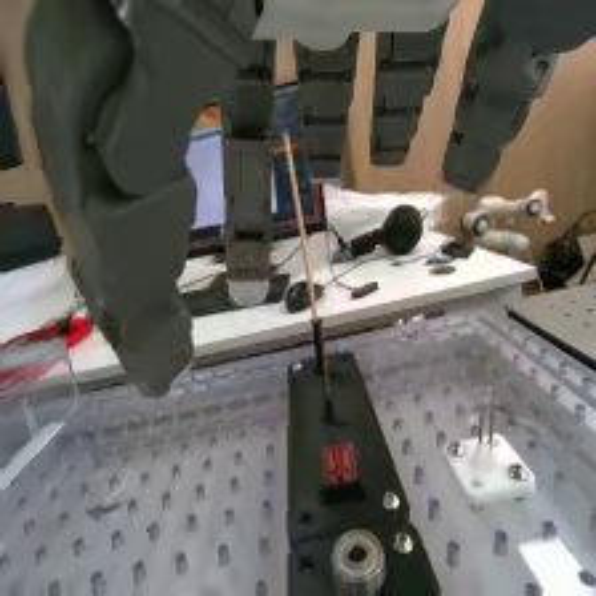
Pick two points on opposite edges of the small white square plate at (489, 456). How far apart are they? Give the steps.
Physical size ≈ 3.7 cm
Edge pixels: (455, 476), (509, 446)
Size in the image = sqrt((509 - 455)^2 + (476 - 446)^2) = 62 px
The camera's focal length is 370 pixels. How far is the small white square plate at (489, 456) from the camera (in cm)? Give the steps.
Distance from the camera = focal length * physical size / size in the image = 370 * 3.7 / 62 = 22.1 cm
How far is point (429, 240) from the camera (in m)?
1.05
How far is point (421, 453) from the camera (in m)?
0.24
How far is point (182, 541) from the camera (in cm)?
21.8
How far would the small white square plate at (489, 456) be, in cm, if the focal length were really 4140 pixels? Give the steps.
Distance from the camera = focal length * physical size / size in the image = 4140 * 3.7 / 62 = 247.1 cm
